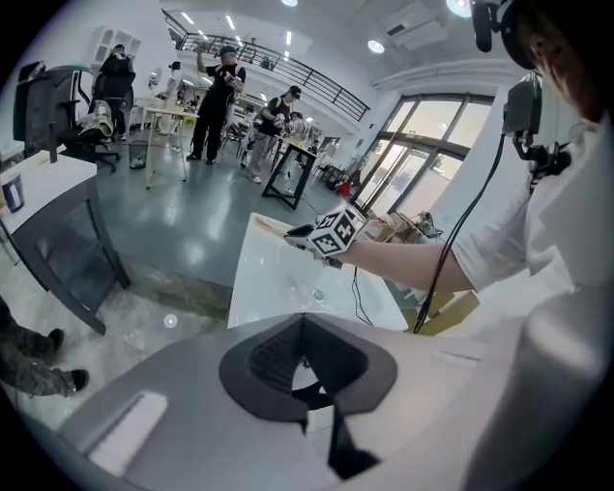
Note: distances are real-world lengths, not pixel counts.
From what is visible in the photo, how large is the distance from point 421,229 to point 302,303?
202.6 cm

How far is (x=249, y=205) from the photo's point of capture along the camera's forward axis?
145.6cm

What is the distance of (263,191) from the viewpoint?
1714 mm

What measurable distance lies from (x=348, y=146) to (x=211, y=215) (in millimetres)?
5708

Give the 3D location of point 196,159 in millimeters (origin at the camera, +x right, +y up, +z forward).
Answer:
(-1599, 1245, 1635)

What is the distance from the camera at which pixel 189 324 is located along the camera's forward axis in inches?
26.25

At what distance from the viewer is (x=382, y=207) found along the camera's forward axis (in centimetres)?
349.2

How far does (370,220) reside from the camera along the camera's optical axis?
210.0 cm

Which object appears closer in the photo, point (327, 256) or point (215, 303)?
point (327, 256)

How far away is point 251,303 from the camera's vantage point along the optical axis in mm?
273

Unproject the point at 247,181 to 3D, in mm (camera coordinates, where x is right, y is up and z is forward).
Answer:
(-842, 906, 1869)

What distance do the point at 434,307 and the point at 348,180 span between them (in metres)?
4.033

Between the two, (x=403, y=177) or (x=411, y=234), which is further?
(x=403, y=177)

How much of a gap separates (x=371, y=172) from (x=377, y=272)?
4677 mm

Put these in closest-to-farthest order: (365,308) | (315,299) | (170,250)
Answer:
(315,299) → (365,308) → (170,250)

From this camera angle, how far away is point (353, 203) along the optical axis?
440.8 cm

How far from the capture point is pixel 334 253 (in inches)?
13.42

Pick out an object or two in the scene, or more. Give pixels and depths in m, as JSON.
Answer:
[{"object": "drain", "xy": [317, 295], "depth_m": 0.391}, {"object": "counter", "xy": [268, 278], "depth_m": 0.341}]
